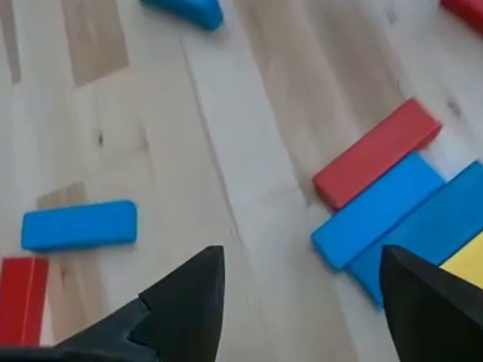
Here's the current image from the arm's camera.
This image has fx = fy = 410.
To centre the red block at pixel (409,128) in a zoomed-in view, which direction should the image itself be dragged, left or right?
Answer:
Left
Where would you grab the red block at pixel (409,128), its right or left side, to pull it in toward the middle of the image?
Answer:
Left
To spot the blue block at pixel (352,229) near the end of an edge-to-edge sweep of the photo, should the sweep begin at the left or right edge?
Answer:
Left
